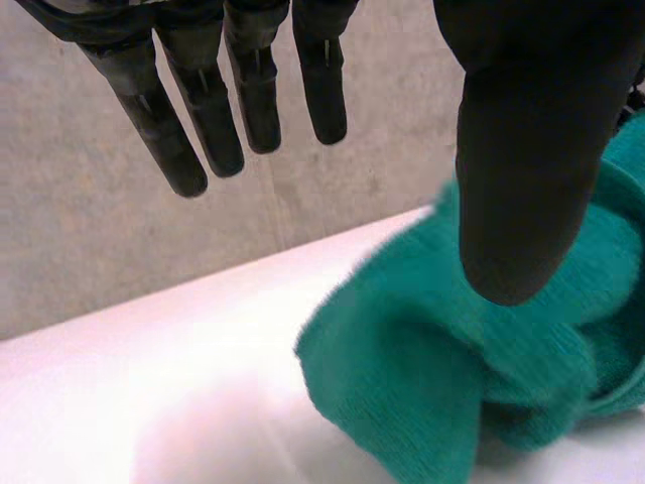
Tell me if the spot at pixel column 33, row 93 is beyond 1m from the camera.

No

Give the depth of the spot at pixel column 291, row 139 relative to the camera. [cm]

70.5cm

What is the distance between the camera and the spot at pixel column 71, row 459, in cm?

36.2cm

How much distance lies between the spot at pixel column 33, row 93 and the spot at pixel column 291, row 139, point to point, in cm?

38.1cm

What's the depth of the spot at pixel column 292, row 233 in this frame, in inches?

29.1in

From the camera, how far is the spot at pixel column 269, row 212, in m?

0.713m

